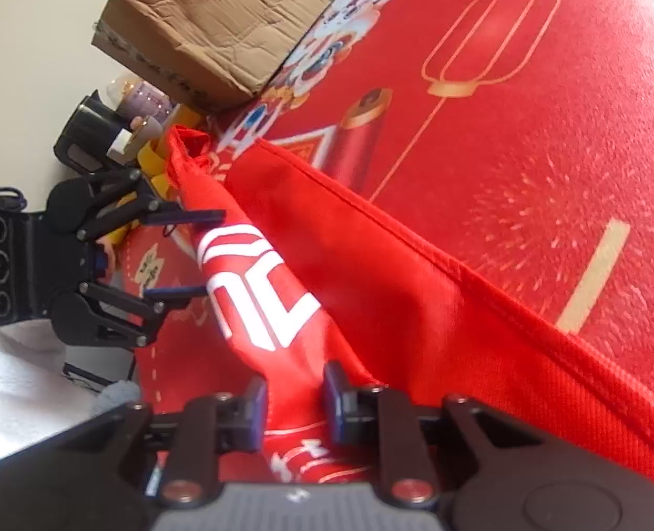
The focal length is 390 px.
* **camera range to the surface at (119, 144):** 74 cm
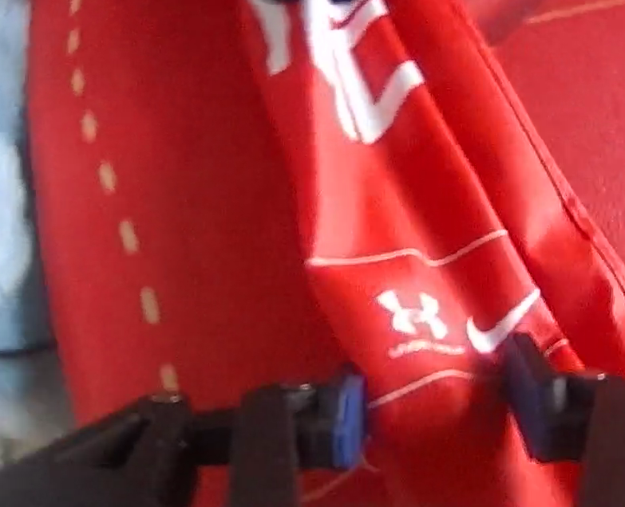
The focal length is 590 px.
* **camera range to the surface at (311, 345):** 19 cm
